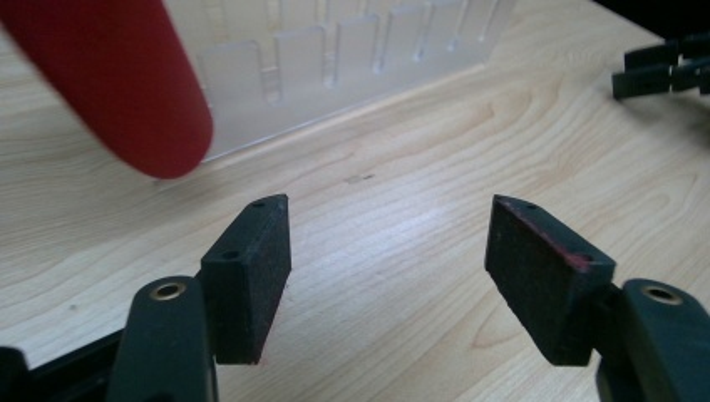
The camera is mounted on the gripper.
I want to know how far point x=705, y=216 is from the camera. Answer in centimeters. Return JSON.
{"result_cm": 28.9}
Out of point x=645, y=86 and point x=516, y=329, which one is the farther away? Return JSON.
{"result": "point x=645, y=86"}
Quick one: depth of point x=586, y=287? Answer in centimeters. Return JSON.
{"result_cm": 7.0}
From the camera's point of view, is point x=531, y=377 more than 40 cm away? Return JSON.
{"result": false}
